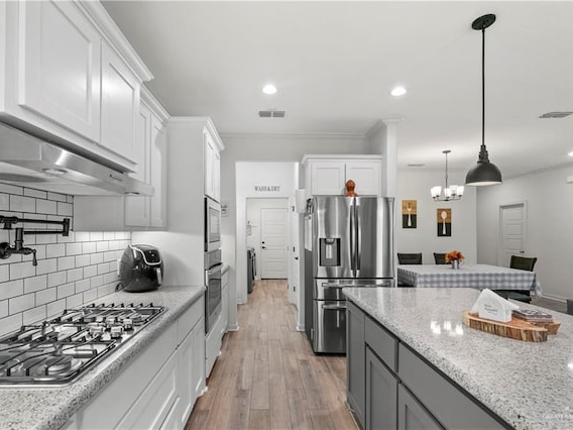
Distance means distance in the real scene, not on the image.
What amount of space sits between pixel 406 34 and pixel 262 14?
3.14ft

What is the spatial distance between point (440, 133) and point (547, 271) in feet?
15.0

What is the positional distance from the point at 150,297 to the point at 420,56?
8.58 ft

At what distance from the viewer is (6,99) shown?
999mm

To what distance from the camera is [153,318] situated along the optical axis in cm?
180

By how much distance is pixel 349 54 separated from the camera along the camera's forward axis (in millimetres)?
2548

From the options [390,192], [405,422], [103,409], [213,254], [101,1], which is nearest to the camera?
[103,409]

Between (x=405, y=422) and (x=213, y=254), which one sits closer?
(x=405, y=422)

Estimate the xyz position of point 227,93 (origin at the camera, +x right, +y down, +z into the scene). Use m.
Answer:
(-0.56, -1.15, 3.28)

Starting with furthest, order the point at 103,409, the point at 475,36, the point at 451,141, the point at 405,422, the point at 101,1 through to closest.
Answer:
the point at 451,141 → the point at 475,36 → the point at 101,1 → the point at 405,422 → the point at 103,409

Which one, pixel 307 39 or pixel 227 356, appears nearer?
pixel 307 39

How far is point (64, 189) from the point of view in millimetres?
1749

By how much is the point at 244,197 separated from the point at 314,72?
14.3 ft

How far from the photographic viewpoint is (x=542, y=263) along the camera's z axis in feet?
24.0

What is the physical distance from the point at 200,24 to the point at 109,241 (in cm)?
163

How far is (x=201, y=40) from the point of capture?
2343mm

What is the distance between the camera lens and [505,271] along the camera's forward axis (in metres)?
5.09

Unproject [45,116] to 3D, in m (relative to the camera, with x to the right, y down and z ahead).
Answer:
(-0.81, -0.33, 1.15)

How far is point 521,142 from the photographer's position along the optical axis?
519 cm

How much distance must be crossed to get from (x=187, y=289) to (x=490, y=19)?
9.04 ft

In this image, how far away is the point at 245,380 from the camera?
3146 millimetres

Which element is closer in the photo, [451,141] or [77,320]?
[77,320]

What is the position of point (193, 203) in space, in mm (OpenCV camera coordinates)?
(-799, -99, 2954)
